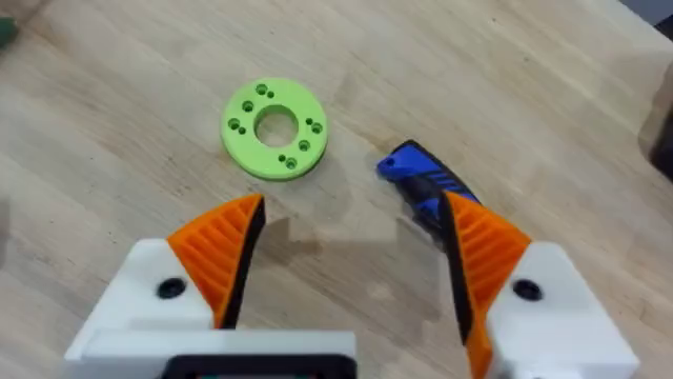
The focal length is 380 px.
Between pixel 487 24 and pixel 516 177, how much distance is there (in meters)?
0.16

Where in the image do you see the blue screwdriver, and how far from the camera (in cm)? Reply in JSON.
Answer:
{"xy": [420, 182], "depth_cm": 32.2}

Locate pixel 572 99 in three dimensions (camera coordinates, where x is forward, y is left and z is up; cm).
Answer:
(40.3, -24.3, 8.9)

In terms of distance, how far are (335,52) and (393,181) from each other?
13.6 centimetres

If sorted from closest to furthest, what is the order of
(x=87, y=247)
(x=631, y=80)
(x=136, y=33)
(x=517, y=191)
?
1. (x=87, y=247)
2. (x=136, y=33)
3. (x=517, y=191)
4. (x=631, y=80)

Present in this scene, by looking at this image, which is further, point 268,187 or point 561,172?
point 561,172

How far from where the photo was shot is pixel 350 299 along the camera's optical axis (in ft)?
1.08

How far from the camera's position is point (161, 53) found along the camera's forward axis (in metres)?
0.34

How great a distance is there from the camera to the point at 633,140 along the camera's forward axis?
0.41 metres

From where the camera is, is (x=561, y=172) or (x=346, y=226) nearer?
(x=346, y=226)

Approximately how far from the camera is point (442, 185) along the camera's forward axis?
1.046 feet

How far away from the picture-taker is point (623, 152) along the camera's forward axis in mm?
402

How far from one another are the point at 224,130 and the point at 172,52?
0.304ft

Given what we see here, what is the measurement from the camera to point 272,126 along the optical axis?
341mm

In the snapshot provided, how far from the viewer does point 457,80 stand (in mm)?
384

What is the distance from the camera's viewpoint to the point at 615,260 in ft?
1.24

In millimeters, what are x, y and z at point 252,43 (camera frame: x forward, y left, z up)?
(354, 81, 129)

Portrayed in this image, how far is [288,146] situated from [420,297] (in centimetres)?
17.5
